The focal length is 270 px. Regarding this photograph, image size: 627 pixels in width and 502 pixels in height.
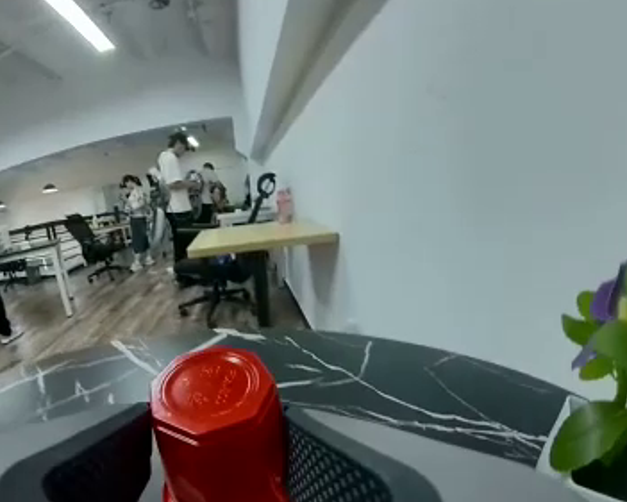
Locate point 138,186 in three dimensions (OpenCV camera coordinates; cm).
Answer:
(-260.4, -107.0, 350.1)

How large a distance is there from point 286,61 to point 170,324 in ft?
6.166

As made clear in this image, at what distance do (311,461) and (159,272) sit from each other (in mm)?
3859

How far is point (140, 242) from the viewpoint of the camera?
360.0 centimetres

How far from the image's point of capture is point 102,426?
0.050m

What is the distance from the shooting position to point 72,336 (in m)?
1.466

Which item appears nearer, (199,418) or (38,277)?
(199,418)

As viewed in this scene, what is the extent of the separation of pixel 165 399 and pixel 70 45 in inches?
174.66

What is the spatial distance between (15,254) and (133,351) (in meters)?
2.662

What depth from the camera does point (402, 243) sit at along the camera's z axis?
69.0cm

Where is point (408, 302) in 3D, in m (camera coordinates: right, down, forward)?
(0.236, 0.123, 0.681)

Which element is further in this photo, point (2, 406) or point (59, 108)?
point (59, 108)

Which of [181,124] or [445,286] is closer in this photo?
[445,286]

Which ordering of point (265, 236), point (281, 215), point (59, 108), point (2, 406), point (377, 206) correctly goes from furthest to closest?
point (59, 108) → point (281, 215) → point (265, 236) → point (377, 206) → point (2, 406)

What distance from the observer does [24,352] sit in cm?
113.0

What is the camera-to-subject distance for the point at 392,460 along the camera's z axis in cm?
6.0

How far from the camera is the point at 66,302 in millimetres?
1796

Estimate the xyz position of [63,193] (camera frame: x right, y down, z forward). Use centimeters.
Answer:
(-444.0, -121.3, 350.0)

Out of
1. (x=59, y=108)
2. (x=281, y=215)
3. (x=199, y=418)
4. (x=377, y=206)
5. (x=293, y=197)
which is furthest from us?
(x=59, y=108)

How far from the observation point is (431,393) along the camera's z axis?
22.9cm

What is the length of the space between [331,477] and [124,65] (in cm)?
480.8

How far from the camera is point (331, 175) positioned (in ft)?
3.730

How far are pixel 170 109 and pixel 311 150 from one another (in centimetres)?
314.1
